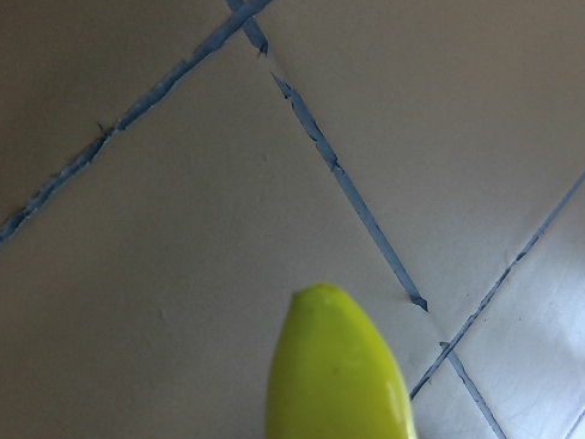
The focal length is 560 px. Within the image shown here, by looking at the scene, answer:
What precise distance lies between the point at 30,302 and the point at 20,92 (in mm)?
114

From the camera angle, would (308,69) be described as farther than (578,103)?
No

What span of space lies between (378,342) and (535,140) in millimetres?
400

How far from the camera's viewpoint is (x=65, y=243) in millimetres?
317

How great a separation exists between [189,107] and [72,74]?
68mm

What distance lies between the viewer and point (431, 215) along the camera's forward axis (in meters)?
0.498

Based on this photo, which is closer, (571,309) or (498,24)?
(498,24)

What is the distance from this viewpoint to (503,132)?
52.9 cm

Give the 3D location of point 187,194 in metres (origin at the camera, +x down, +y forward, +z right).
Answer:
(-0.016, 0.354, -0.066)

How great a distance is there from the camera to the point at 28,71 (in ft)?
0.938

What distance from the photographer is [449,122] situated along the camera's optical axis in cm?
48.0

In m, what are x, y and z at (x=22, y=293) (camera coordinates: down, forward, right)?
(0.041, 0.310, -0.149)

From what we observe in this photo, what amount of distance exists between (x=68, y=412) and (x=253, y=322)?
135 millimetres

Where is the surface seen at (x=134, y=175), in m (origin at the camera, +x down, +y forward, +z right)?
(-0.026, 0.331, -0.092)

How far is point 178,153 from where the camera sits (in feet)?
1.126

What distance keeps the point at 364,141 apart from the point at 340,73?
57 millimetres

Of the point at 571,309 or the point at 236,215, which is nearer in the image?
the point at 236,215

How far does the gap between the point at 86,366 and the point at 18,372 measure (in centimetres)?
3.8

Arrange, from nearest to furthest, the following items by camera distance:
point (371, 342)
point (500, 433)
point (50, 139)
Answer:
point (371, 342) → point (50, 139) → point (500, 433)

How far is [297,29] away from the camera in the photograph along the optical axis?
37.0 cm

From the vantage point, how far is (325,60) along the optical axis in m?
0.389

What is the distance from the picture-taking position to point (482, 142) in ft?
1.689

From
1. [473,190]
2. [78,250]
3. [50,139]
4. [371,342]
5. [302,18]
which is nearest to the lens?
[371,342]
